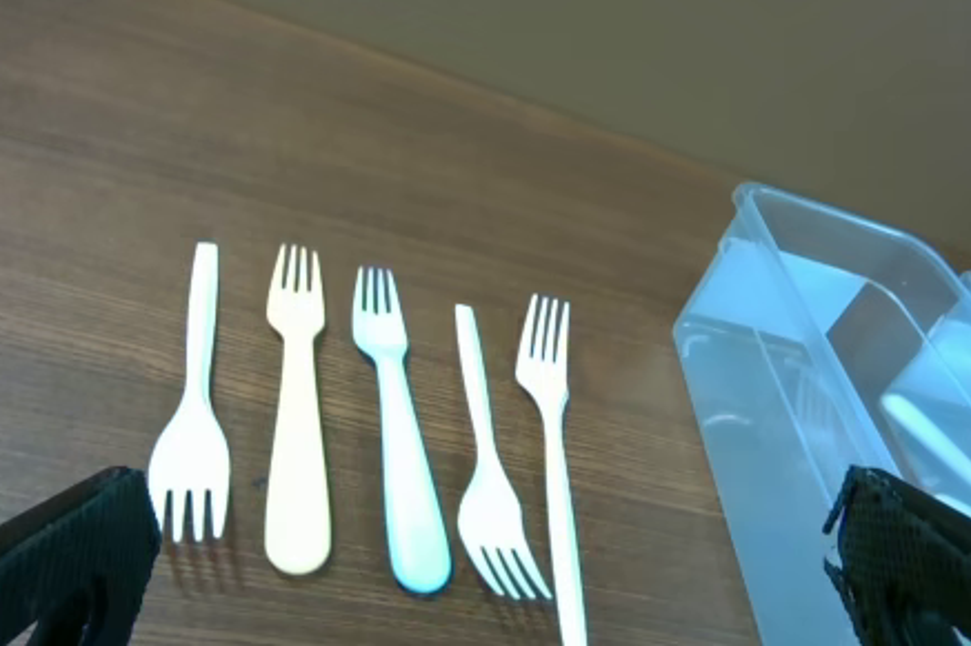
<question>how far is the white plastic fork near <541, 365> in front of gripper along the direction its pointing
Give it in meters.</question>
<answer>Approx. 0.227m.</answer>
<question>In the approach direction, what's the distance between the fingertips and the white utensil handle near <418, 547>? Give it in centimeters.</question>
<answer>11.5cm or so.</answer>
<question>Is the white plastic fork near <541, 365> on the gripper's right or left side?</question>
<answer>Easy: right.</answer>
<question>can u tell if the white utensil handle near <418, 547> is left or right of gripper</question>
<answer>Left, as far as I can tell.</answer>
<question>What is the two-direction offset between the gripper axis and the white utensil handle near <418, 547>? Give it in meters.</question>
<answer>You'd move 0.030m to the left and 0.139m down.</answer>
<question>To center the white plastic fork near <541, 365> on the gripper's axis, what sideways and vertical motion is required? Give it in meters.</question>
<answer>It's 0.019m to the right and 0.138m down.</answer>
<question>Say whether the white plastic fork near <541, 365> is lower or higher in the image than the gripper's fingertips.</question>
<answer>In the image, the white plastic fork near <541, 365> appears higher than the gripper's fingertips.</answer>
